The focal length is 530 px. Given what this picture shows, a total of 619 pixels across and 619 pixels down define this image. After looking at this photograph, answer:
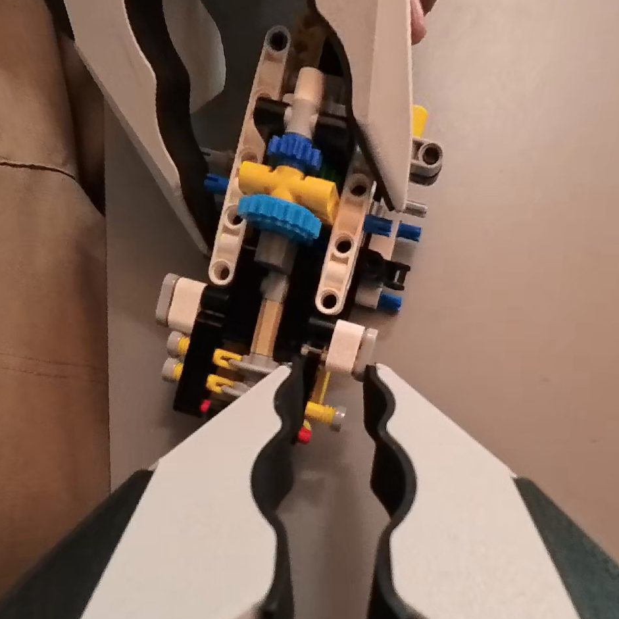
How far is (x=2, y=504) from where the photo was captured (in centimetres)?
22.1

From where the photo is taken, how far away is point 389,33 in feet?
0.459

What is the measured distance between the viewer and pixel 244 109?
0.731 ft

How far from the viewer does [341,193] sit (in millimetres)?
159

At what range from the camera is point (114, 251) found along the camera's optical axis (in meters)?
0.209

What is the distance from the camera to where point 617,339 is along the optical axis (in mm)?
180

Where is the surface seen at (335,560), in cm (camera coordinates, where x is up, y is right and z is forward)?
(-8.5, 0.9, 16.4)

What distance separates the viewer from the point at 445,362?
18.3 centimetres

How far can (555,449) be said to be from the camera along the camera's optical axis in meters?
0.169

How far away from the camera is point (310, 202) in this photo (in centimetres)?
14.6
